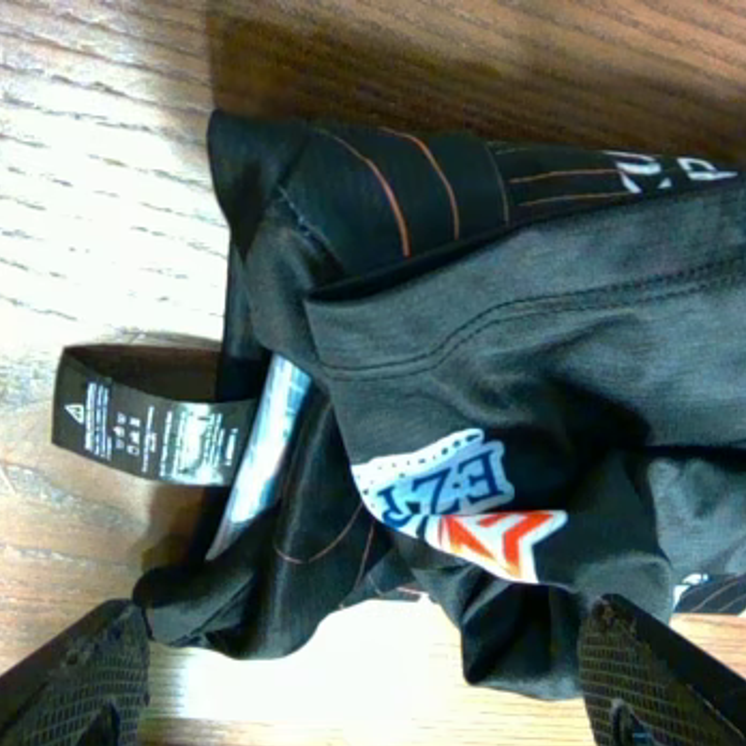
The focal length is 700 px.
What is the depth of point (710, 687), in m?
0.066
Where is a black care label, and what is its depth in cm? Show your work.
Position in the image: (161, 438)
Edge pixels: (57, 394), (241, 452)
Size in pixels = √((241 − 57)² + (452 − 394)²) = 193 px
Actual size ≈ 4.7 cm
Depth = focal length × actual size / size in pixels = 700 × 4.7 / 193 = 17.0 cm
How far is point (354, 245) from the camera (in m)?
0.131
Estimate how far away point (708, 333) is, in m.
0.150
